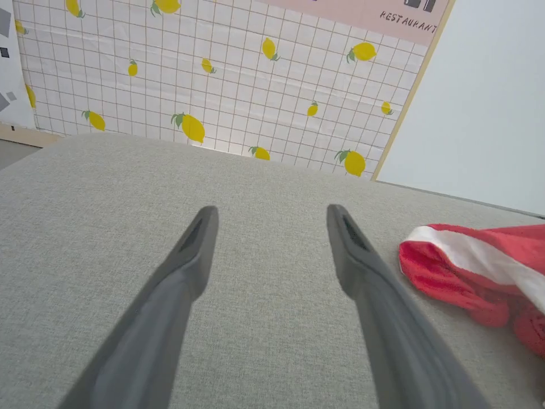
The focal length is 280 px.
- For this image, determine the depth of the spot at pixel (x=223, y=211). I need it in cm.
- 31.7 cm
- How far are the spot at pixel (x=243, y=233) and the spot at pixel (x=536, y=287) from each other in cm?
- 25.6 cm
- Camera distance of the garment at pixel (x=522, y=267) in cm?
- 23.1 cm
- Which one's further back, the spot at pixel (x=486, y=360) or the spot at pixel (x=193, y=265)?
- The spot at pixel (x=486, y=360)
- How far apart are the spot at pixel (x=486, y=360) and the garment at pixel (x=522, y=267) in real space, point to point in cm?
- 8.4 cm
